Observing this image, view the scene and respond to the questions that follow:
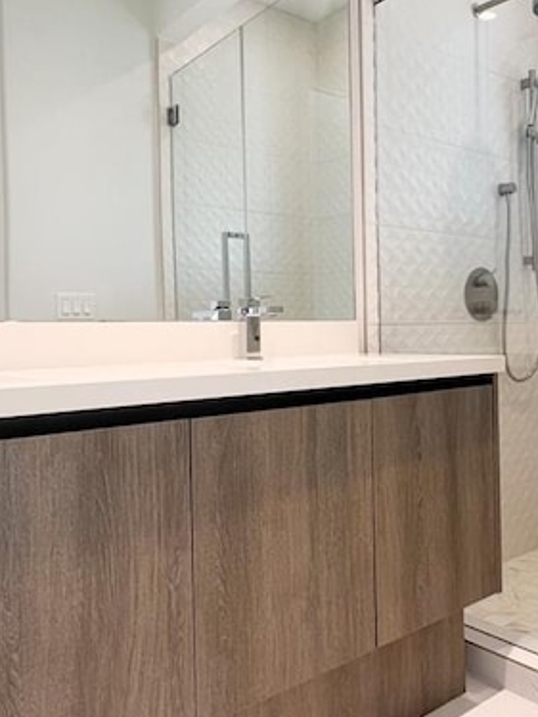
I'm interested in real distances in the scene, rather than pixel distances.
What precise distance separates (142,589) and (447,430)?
0.73 meters

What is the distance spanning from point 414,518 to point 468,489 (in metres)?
0.19

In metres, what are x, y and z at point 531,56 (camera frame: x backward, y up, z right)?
(-2.18, 1.05, 0.92)

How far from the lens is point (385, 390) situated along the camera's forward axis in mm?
1347

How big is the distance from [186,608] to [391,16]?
1892mm

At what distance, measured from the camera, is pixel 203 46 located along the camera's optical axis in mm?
1730

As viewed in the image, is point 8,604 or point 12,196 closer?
point 8,604

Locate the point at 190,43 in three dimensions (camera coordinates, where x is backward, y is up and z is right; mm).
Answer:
(-1704, 806, -189)

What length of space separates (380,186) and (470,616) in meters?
1.31

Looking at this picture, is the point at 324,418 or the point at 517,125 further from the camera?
the point at 517,125

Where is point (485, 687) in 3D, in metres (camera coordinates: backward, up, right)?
(-1.67, -0.83, 0.56)

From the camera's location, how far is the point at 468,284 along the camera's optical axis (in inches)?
88.8

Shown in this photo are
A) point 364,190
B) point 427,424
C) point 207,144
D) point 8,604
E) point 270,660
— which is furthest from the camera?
point 364,190

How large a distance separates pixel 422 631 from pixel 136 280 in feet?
3.49

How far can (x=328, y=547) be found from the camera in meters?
1.23

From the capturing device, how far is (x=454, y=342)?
86.7 inches

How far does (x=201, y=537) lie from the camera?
108 cm

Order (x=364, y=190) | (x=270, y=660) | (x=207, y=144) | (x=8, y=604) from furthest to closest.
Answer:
(x=364, y=190), (x=207, y=144), (x=270, y=660), (x=8, y=604)

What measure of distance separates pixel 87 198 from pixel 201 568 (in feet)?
2.94

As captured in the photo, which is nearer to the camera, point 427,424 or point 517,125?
point 427,424

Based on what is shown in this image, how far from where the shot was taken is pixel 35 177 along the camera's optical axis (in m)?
1.49

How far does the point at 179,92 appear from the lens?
66.3 inches

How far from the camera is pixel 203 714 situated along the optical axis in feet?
3.54
